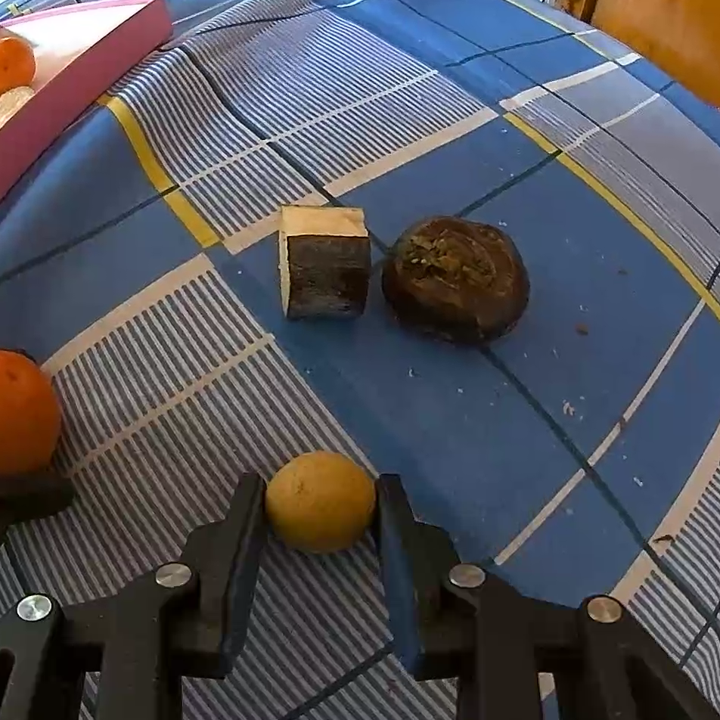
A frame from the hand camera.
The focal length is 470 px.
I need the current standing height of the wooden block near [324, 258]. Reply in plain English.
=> Its top is 3 centimetres up.
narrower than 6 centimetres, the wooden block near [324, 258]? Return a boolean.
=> True
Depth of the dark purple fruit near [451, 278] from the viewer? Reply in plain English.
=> The dark purple fruit near [451, 278] sits about 13 centimetres away.
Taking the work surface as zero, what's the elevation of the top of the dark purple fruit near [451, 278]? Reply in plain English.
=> Its top is 2 centimetres up.
